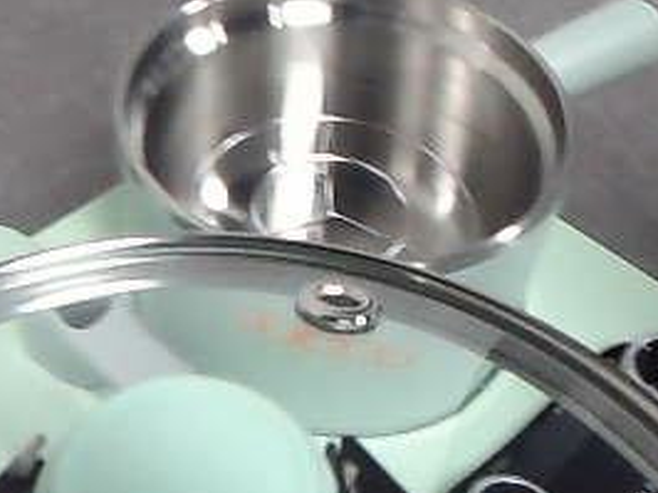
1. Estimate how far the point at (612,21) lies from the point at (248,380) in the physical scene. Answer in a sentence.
They're about 22.3 centimetres apart.
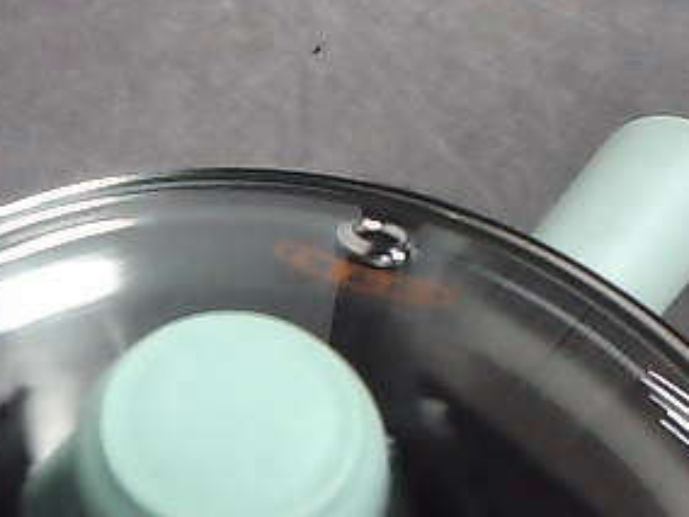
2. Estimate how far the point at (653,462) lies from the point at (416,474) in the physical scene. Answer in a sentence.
They're about 6.8 centimetres apart.
